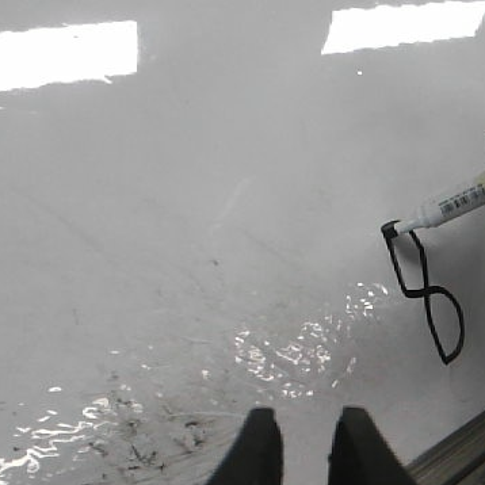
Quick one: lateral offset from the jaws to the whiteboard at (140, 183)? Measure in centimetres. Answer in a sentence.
The sideways correction needed to align the end effector with the whiteboard at (140, 183) is 6.7 centimetres left.
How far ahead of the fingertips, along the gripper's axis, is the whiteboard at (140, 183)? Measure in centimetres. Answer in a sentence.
Moving straight along its axis, the tool tip reaches the level of the whiteboard at (140, 183) after 17.2 centimetres.
